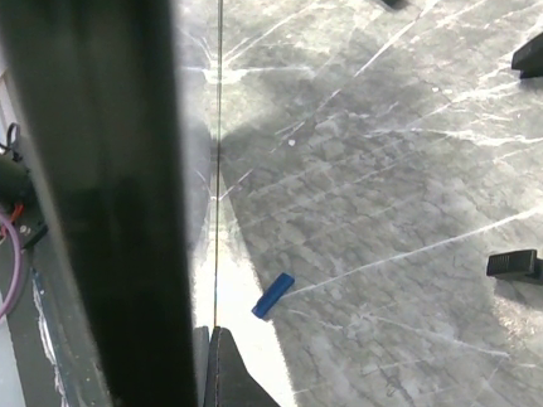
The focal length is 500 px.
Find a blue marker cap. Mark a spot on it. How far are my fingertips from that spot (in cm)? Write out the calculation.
Where the fingertips would meet: at (204, 340), depth ~ 14.9 cm
Blue marker cap: at (284, 281), depth ~ 39.0 cm
Ahead = object depth - fingertip depth = 39.0 - 14.9 = 24.1 cm
Right of the fingertips ~ 5.4 cm
Down from the fingertips ~ -1.6 cm
Straight-line distance = sqrt(ahead**2 + right**2 + down**2) = sqrt(24.1**2 + 5.4**2 + (-1.6)**2) = 24.7 cm
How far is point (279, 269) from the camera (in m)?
0.401
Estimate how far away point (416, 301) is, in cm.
33.2
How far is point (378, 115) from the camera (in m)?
0.398
